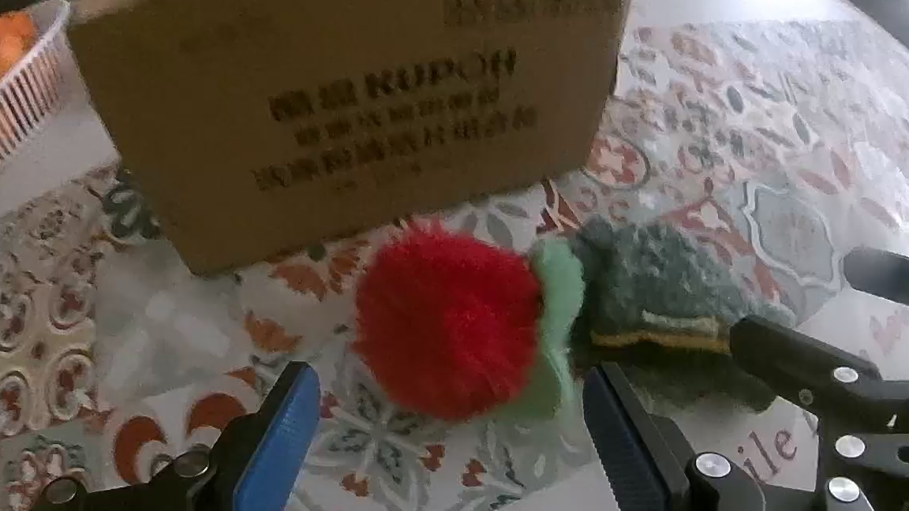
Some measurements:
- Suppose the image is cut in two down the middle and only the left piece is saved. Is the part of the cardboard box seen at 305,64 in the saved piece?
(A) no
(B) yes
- (B)
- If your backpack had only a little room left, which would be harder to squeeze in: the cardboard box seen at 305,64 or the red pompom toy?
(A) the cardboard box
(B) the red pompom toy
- (A)
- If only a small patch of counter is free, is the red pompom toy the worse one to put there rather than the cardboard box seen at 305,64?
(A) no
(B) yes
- (A)
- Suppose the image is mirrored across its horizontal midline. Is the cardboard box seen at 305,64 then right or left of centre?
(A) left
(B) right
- (A)
